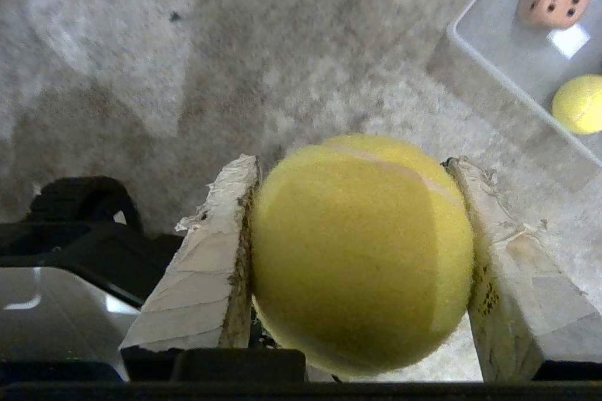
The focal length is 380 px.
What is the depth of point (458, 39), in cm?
41.6
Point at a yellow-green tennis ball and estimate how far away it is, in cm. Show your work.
Position in the image: (589, 99)
Opposite edges: (587, 75), (587, 134)
Size in pixels = 134 - 75 = 59 px
Actual size ≈ 6.3 cm
Depth = focal length * actual size / size in pixels = 380 * 6.3 / 59 = 40.6 cm
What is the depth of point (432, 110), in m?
0.460
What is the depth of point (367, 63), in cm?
44.5
